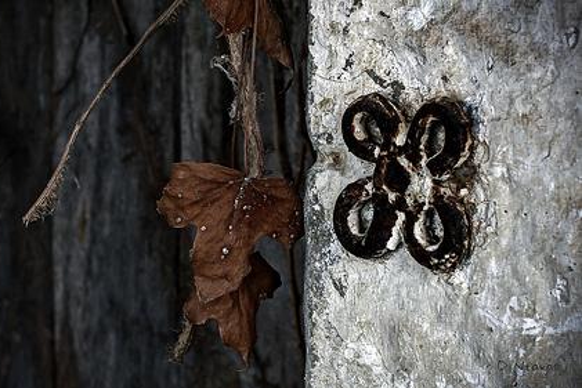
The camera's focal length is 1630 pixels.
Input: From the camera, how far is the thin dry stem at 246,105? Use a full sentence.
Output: The thin dry stem at 246,105 sits 108.8 centimeters from the camera.
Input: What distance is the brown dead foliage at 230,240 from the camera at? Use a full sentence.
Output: The estimated depth of the brown dead foliage at 230,240 from the camera is 103.6 centimeters.
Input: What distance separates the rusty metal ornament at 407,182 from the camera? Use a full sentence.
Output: The depth of the rusty metal ornament at 407,182 is 93.4 centimeters.
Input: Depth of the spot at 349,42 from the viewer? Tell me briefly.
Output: The depth of the spot at 349,42 is 98.0 centimeters.
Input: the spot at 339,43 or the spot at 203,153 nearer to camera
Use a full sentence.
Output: In this photo, of the spot at 339,43 and the spot at 203,153, the one closer to the camera is the spot at 339,43.
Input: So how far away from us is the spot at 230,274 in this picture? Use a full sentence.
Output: The photo places the spot at 230,274 at a depth of 103.3 centimeters.
